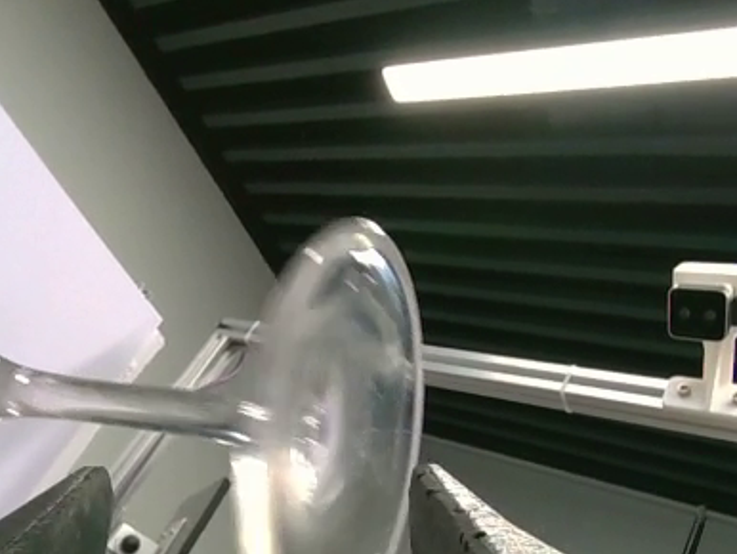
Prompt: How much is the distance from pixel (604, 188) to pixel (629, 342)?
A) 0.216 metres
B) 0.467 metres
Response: B) 0.467 metres

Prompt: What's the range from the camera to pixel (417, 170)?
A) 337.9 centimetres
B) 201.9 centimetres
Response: B) 201.9 centimetres

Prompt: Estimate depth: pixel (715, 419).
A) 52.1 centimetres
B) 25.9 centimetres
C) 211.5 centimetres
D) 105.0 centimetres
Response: A) 52.1 centimetres

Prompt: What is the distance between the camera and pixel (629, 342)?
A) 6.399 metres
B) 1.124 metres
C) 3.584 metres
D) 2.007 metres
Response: D) 2.007 metres

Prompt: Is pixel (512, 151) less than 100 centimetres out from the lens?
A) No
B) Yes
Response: A) No

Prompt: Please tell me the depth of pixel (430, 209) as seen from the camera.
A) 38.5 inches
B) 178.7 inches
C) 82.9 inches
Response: C) 82.9 inches

